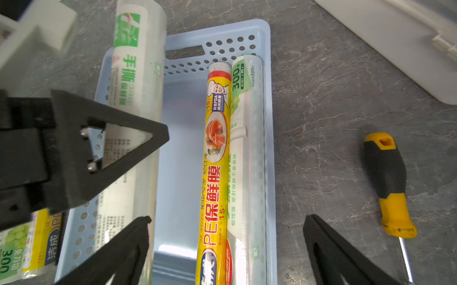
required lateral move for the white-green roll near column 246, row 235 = right
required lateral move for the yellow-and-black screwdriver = right
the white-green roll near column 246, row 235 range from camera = 18.6 cm
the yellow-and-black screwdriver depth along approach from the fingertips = 8.5 cm
